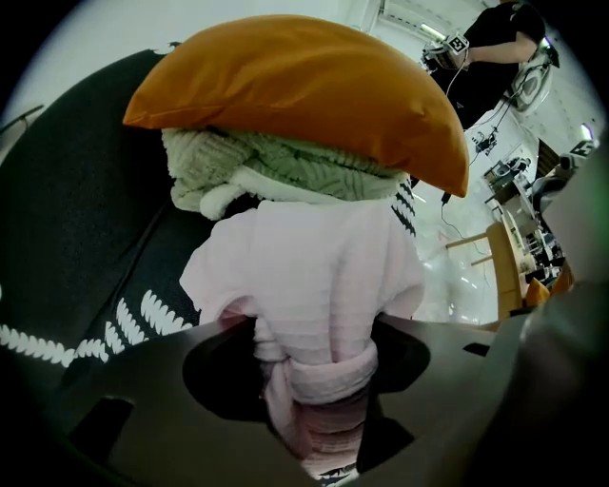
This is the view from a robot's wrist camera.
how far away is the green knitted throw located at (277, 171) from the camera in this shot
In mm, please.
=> 223
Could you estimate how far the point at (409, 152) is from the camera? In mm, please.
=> 155
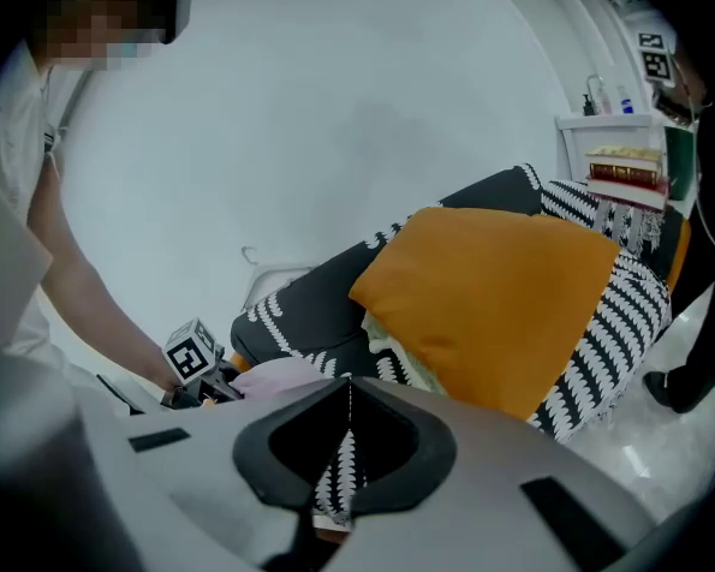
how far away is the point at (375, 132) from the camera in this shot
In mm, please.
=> 507
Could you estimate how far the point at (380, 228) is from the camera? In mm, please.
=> 658
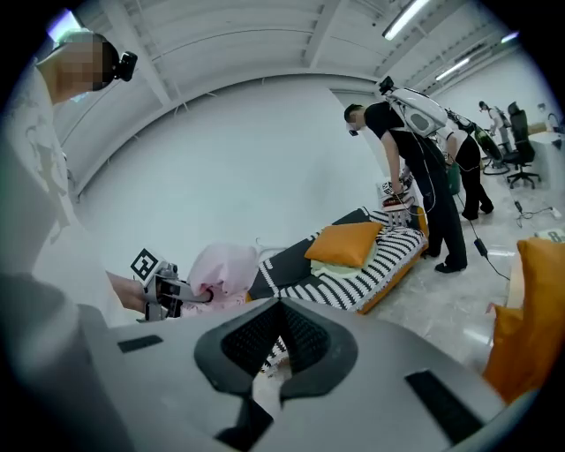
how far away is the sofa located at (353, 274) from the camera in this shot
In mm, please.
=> 806
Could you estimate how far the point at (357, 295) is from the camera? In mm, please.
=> 669
